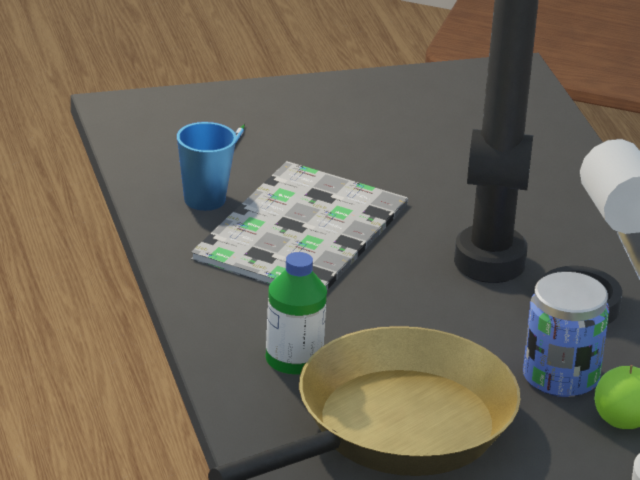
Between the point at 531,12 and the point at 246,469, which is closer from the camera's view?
the point at 246,469

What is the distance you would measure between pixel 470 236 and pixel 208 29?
2.418 meters

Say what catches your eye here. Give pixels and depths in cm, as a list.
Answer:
- book [300, 224]: 312.1 cm
- bottle [295, 315]: 283.0 cm

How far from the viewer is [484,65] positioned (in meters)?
3.512

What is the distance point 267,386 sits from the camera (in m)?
2.850

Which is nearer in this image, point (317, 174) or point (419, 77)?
point (317, 174)

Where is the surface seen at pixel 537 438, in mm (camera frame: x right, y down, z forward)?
(237, 216, 2793)

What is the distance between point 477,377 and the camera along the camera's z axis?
2.852m

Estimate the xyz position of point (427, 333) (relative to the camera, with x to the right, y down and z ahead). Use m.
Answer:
(0.121, 0.105, 2.880)

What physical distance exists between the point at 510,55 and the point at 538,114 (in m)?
0.488

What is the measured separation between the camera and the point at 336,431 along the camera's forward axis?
2779 millimetres

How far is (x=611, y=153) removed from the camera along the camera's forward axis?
8.151 ft

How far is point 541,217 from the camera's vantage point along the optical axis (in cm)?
318.2

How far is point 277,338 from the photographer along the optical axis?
2.855 m

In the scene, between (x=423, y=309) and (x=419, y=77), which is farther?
(x=419, y=77)

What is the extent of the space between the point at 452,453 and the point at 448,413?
0.131 m

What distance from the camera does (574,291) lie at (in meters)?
2.829

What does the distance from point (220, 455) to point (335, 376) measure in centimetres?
18.2
